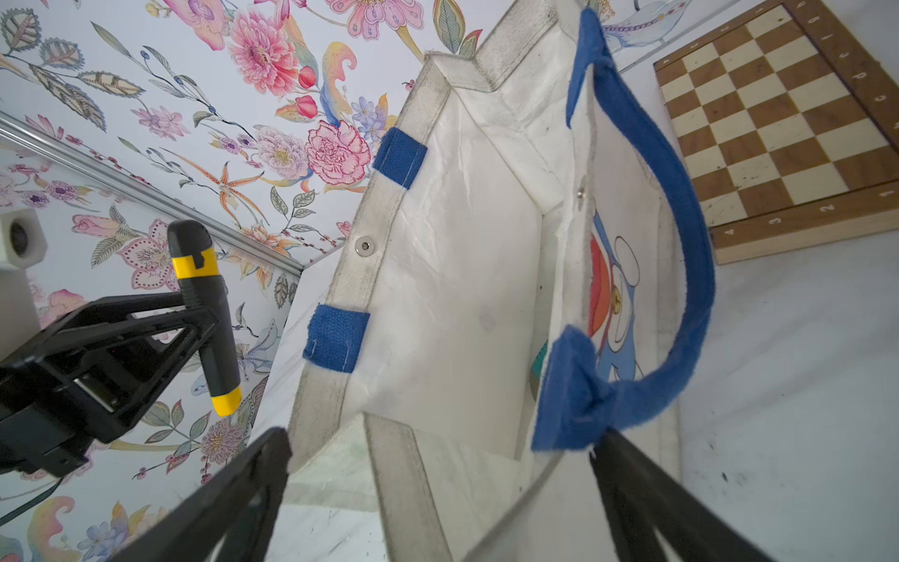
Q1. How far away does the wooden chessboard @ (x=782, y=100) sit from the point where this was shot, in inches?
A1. 10.3

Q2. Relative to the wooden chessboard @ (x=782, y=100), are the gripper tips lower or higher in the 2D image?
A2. lower

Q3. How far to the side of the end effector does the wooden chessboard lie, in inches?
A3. right: 11.2

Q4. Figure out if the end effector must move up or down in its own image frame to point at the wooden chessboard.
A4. up

